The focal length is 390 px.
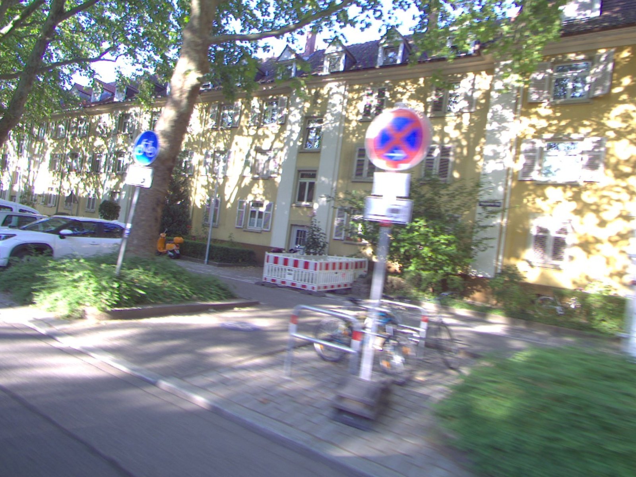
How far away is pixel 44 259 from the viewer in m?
7.92

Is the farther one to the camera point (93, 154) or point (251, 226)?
point (93, 154)

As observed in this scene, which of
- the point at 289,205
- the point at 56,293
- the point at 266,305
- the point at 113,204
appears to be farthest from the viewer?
the point at 113,204

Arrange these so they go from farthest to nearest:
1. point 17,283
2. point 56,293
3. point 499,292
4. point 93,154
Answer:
point 93,154 > point 499,292 > point 17,283 > point 56,293

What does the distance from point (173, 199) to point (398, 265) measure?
1387 cm

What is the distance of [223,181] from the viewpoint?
24088mm

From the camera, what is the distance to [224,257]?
1878 centimetres

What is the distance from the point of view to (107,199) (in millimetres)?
30219

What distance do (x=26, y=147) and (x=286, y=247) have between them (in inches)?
1285

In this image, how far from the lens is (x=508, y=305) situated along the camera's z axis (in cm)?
1177

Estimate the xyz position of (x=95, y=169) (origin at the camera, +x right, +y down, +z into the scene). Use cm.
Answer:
(-1803, -534, 3229)

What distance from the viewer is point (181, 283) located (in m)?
8.13

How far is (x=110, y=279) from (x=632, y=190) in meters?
15.7

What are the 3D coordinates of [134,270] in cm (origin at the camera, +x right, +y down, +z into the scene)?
(-357, 61, 770)

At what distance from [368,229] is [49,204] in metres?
32.6

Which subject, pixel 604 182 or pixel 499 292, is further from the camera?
pixel 604 182

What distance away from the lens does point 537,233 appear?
47.5ft

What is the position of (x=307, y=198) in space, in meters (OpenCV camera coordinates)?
(-0.57, -2.00, 20.84)

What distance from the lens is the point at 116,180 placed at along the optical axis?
2990cm

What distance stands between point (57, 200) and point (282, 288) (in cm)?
3021

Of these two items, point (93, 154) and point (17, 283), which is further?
point (93, 154)

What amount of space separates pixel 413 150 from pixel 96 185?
3345 cm

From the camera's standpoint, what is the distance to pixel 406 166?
3.75m
